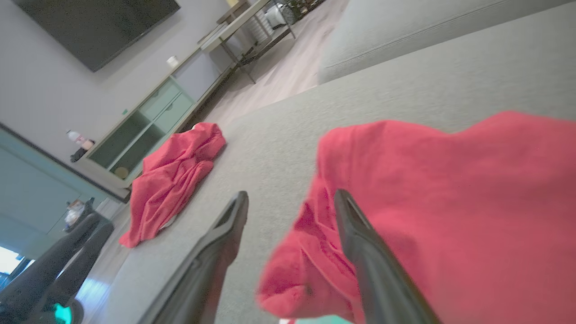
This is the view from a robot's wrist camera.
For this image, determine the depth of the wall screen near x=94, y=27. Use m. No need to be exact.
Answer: 1.77 m
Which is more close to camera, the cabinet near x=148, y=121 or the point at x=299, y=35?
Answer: The cabinet near x=148, y=121
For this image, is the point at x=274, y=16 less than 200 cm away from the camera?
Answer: Nope
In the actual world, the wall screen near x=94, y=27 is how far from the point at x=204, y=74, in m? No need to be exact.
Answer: 0.93 m
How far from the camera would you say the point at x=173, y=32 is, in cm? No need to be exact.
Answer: 233 cm
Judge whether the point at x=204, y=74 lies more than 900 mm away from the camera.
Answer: Yep
